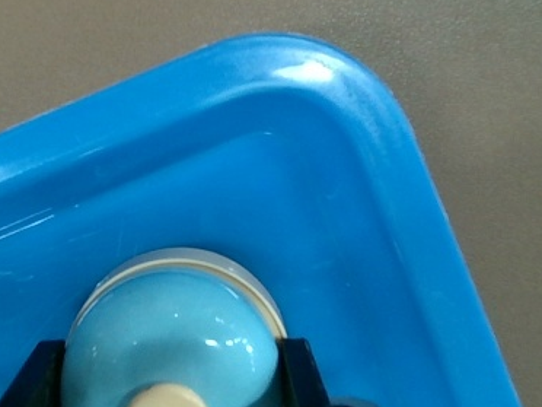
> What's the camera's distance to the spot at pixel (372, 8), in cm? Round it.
17 cm from the camera.
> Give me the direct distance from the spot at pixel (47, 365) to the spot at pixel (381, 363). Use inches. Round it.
Best guess: 4 in.
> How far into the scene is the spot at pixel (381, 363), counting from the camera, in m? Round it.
It's roughly 0.17 m from the lens.
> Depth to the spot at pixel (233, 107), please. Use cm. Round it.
About 14 cm.
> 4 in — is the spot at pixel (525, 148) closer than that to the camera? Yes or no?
No
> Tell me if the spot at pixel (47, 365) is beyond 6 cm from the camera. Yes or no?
Yes
